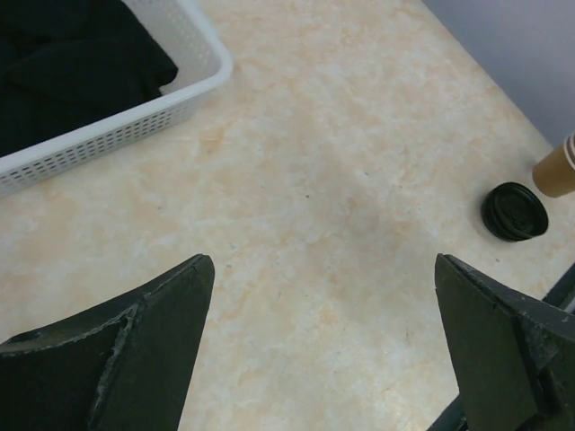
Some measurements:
The range from the camera to point (305,285) is 482 mm.
The range from the camera to point (83,102) is 423 mm.
The range from the camera to point (94,395) is 78 mm.
The range from the camera to point (111,267) is 445 mm.
